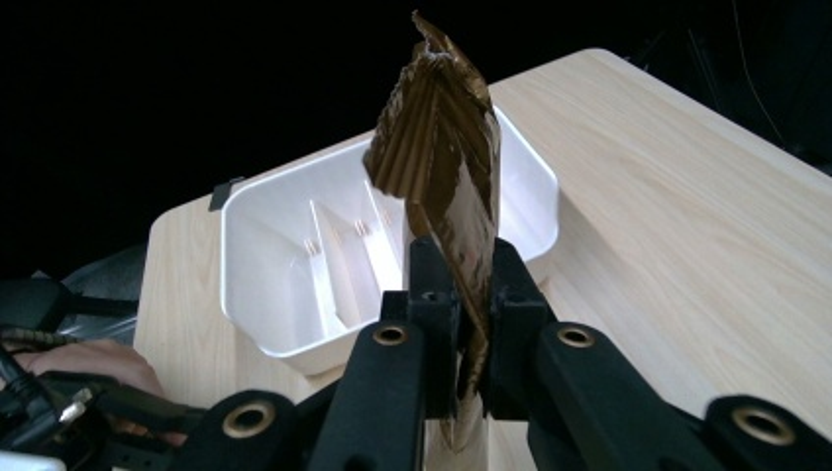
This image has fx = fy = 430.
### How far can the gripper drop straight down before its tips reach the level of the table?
20.4 centimetres

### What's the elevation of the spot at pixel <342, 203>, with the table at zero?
4.6 centimetres

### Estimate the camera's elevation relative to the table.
29.2 centimetres

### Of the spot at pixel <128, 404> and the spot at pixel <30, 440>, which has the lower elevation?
the spot at pixel <128, 404>

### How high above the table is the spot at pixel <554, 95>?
0.0 centimetres

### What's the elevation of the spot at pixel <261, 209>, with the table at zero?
7.1 centimetres

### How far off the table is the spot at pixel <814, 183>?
0.0 centimetres

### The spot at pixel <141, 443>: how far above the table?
10.0 centimetres

